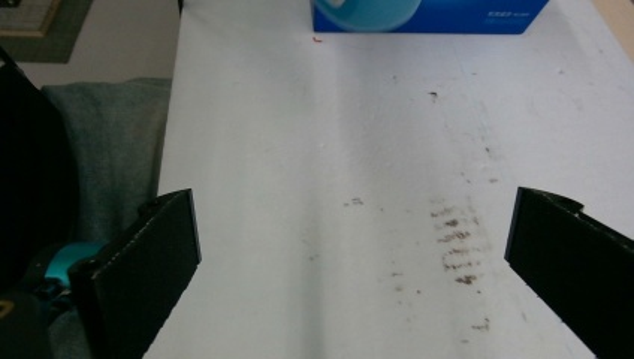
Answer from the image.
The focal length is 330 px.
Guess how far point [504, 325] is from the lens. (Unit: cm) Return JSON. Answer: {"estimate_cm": 23.6}
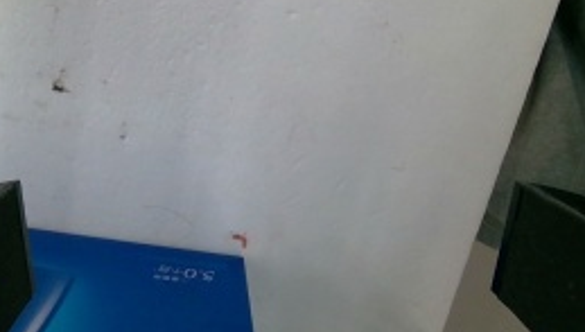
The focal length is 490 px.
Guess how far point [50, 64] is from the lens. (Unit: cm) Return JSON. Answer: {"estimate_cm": 24.6}
